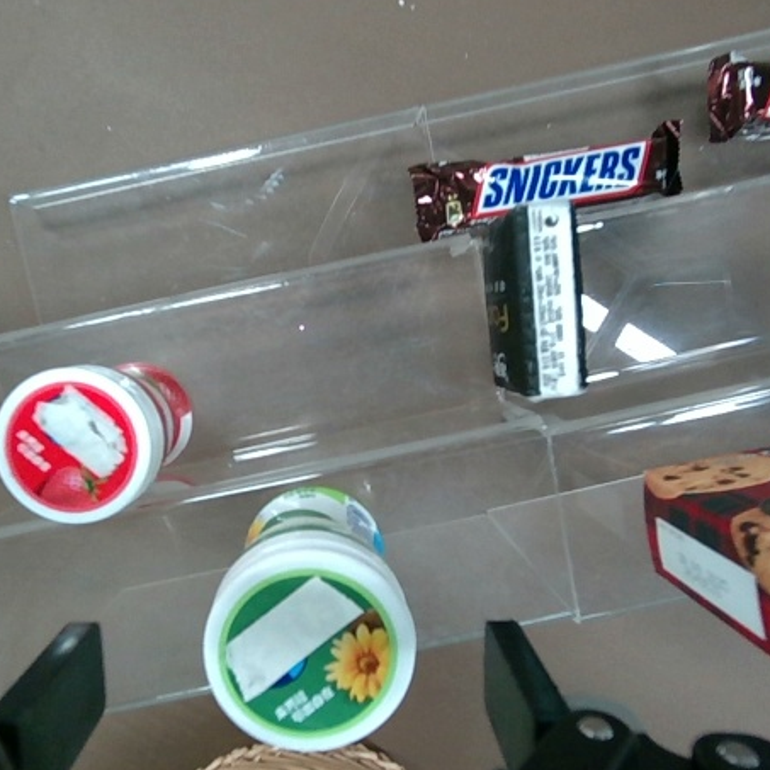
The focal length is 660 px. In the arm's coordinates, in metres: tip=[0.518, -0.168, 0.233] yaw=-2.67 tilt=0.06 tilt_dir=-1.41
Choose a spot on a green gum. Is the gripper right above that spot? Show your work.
Green gum: at (308, 638)
Spot straight below the gripper: (298, 610)
Gap right in the image ≈ 0.002 m
Gap up in the image ≈ -0.008 m
Image right, in the arm's axes = (cos(yaw), sin(yaw)) = (cos(-2.67), sin(-2.67)) = (-0.891, -0.454)
Image up, in the arm's axes = (-sin(yaw), cos(yaw)) = (0.454, -0.891)
Move = gap right × image right + gap up × image up = 0.002 × (-0.891, -0.454) + (-0.008) × (0.454, -0.891) = (-0.005, 0.006) m
Goal = tip + move = (0.518, -0.168) + (-0.005, 0.006) = (0.513, -0.162) m
Distance to move = √((-0.005)² + 0.006²) = 0.008 m
Lined up (within 0.02 m)? 0.008 < 0.02, so yes
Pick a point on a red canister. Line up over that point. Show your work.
Red canister: at (75, 442)
Spot straight below the gripper: (298, 610)
Gap right in the image ≈ -0.078 m
Gap up in the image ≈ 0.036 m
Image right, in the arm's axes = (cos(yaw), sin(yaw)) = (cos(-2.67), sin(-2.67)) = (-0.891, -0.454)
Image up, in the arm's axes = (-sin(yaw), cos(yaw)) = (0.454, -0.891)
Move = gap right × image right + gap up × image up = -0.078 × (-0.891, -0.454) + 0.036 × (0.454, -0.891) = (0.086, 0.003) m
Goal = tip + move = (0.518, -0.168) + (0.086, 0.003) = (0.604, -0.165) m
Distance to move = √(0.086² + 0.003²) = 0.086 m
Already lined up (within 0.02 m)? 0.086 ≥ 0.02, so no
